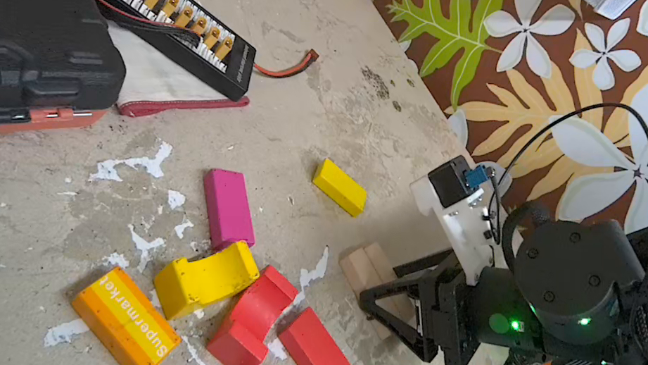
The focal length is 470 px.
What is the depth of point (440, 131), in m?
0.77
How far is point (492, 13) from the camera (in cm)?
82.3
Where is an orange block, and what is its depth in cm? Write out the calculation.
Location: (132, 329)
Endpoints: (94, 282), (159, 363)
Apparent span = √((159 - 94)² + (363 - 282)²) = 104 px
True span ≈ 5.8 cm
Distance from the camera = focal length · true span / apparent span = 470 · 5.8 / 104 = 26.2 cm
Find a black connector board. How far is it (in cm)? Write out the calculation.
Location: (221, 58)
Endpoints: (162, 53), (198, 3)
Apparent span = √((198 - 162)² + (53 - 3)²) = 62 px
True span ≈ 5.7 cm
Distance from the camera = focal length · true span / apparent span = 470 · 5.7 / 62 = 43.2 cm
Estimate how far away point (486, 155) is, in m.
0.86
